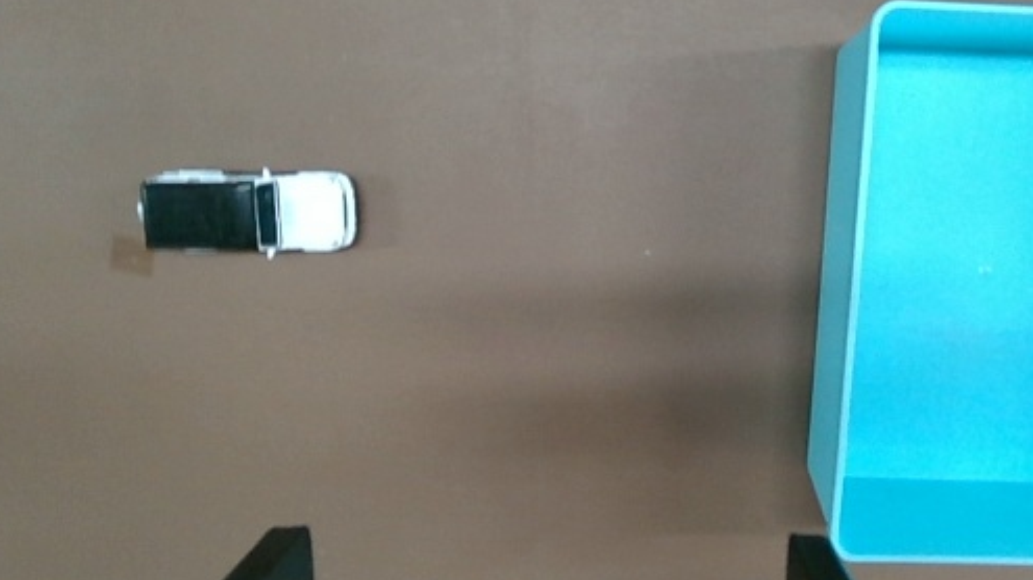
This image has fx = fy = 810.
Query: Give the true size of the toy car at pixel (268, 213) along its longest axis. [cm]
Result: 13.1
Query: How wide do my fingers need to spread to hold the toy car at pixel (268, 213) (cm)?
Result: 4.9
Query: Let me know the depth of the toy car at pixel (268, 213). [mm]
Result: 511
